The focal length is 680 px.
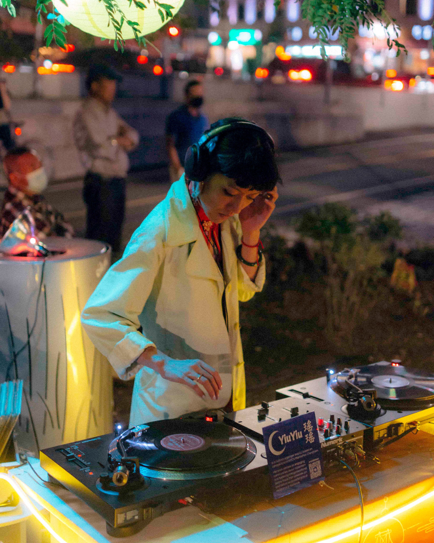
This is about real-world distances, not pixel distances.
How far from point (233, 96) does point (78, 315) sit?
15685mm

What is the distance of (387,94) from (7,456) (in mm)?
21408

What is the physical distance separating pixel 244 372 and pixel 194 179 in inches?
27.4

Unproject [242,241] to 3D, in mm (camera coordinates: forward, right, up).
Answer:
(2104, 79, 94)

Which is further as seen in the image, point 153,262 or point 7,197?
point 7,197

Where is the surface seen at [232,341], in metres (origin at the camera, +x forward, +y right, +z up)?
(2.07, 0.05, -0.21)

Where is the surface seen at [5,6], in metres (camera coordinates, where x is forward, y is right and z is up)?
(2.17, -0.67, 0.85)

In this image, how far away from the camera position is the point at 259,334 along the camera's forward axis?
5727 millimetres

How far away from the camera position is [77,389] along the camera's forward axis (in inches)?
117

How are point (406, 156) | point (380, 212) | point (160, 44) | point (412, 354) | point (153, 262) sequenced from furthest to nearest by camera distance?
point (160, 44) → point (406, 156) → point (380, 212) → point (412, 354) → point (153, 262)

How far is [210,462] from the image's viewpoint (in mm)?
1479

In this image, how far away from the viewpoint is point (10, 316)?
9.27 ft

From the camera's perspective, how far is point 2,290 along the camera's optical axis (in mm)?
2830

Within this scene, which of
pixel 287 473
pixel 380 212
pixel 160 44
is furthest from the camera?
pixel 160 44

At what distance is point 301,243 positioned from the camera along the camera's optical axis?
6926 mm

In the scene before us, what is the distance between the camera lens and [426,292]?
6324mm

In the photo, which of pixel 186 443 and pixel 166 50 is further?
pixel 166 50

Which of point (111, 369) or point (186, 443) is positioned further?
point (111, 369)

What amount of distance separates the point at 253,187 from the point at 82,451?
2.57ft

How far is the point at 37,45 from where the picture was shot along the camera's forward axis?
32.7ft

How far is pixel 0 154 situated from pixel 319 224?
420 centimetres

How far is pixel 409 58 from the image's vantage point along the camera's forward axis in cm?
3288

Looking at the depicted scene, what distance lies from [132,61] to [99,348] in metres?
15.9
